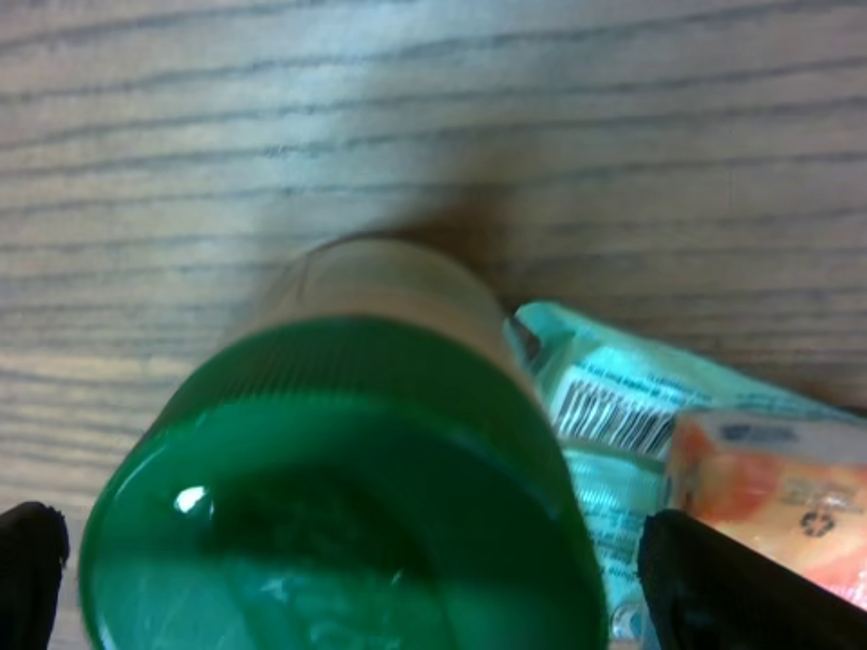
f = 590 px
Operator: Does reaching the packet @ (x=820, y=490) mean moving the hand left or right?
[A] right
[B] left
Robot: A
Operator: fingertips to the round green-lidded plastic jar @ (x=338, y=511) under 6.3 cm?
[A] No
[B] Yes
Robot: B
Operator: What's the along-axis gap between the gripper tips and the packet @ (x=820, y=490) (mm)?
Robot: 15 mm
